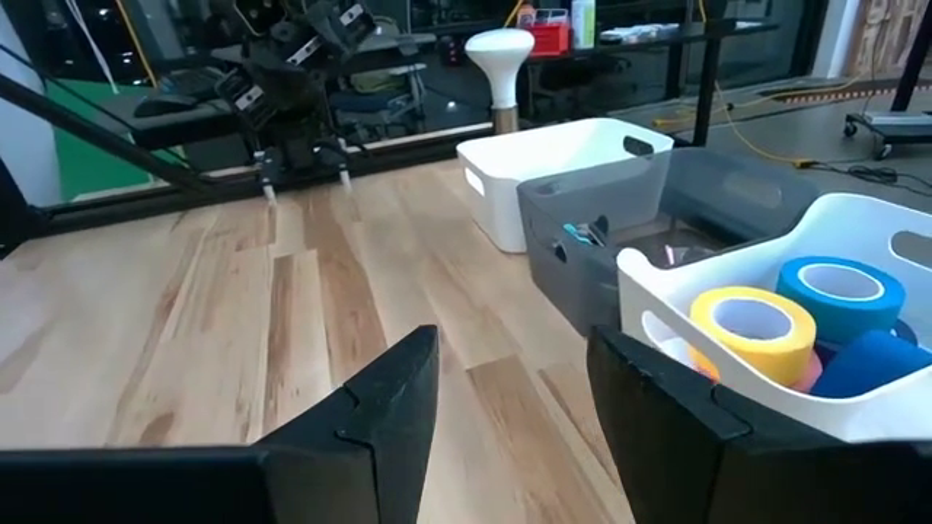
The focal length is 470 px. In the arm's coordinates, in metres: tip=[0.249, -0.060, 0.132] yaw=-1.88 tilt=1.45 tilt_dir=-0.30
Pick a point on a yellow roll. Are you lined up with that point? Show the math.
Yellow roll: pixel (750, 332)
Spot straight below the gripper: below the image
Gap right in the image ~ 0.133 m
Gap up in the image ~ 0.123 m
Image right, in the arm's axes = (cos(yaw), sin(yaw)) = (cos(-1.88), sin(-1.88)) = (-0.304, -0.953)
Image up, in the arm's axes = (-sin(yaw), cos(yaw)) = (0.953, -0.304)
Move = gap right * image right + gap up * image up = 0.133 * (-0.304, -0.953) + 0.123 * (0.953, -0.304) = (0.077, -0.164) m
New position = tip + move = (0.249, -0.060) + (0.077, -0.164) = (0.326, -0.224) m
Distance to move = sqrt(0.077**2 + (-0.164)**2) = 0.181 m
Lined up (within 0.02 m)? 0.181 >= 0.02, so no
